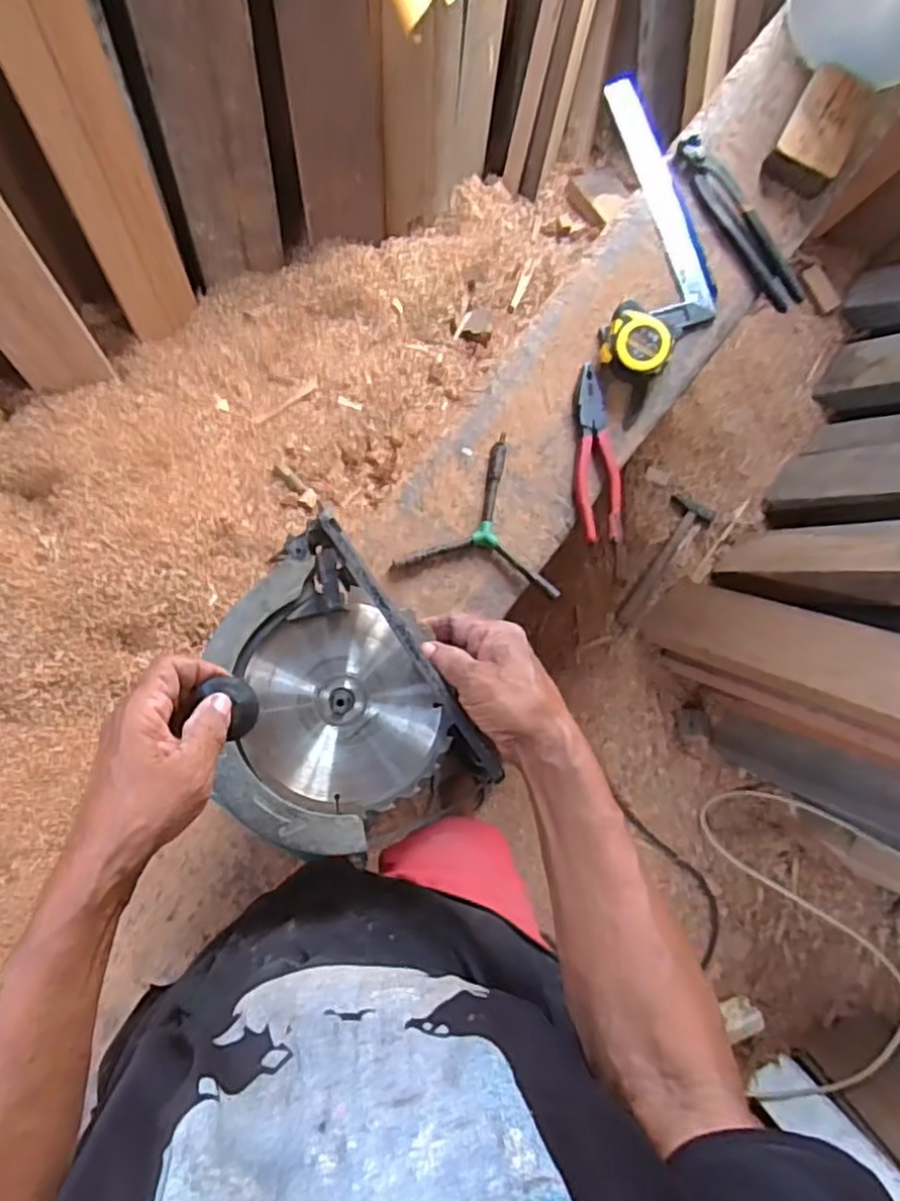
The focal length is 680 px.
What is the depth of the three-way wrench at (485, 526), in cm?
73.0
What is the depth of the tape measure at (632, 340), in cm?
73.6
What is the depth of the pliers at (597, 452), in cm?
74.3
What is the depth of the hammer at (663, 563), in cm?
140.3
